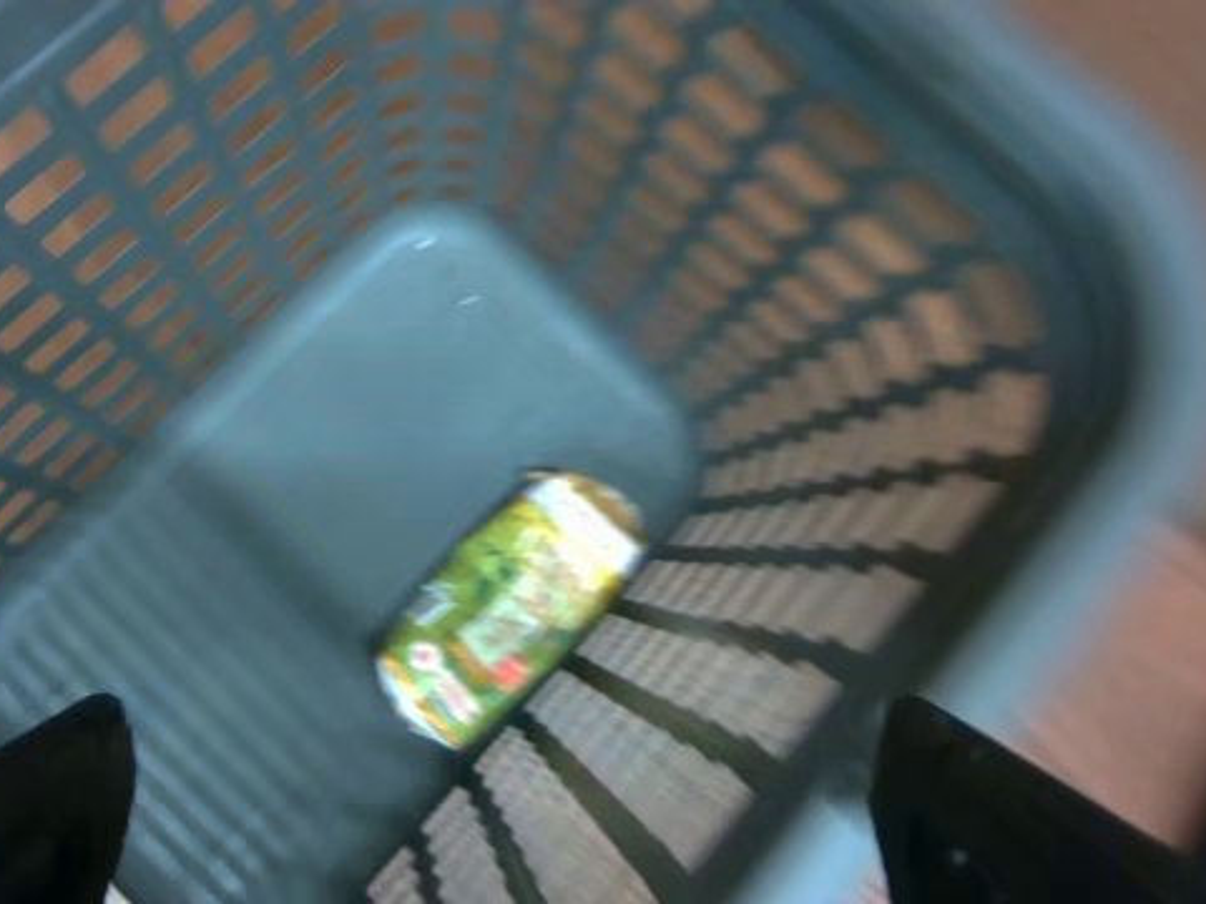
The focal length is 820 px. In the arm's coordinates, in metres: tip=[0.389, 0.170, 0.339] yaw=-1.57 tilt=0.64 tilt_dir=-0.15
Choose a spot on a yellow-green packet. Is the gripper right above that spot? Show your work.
Yellow-green packet: at (523, 588)
Where the gripper would land: (416, 631)
Offset right in the picture ≈ 0.051 m
Offset up in the picture ≈ 0.021 m
Picture right, in the arm's axes = (cos(yaw), sin(yaw)) = (cos(-1.57), sin(-1.57)) = (0.001, -1.000)
Picture up, in the arm's axes = (-sin(yaw), cos(yaw)) = (1.000, 0.001)
Move = offset right × picture right + offset up × picture up = 0.051 × (0.001, -1.000) + 0.021 × (1.000, 0.001) = (0.021, -0.051) m
Goal = tip + move = (0.389, 0.170) + (0.021, -0.051) = (0.410, 0.119) m
Distance to move = √(0.021² + (-0.051)²) = 0.055 m
Lined up (within 0.02 m)? 0.055 ≥ 0.02, so no
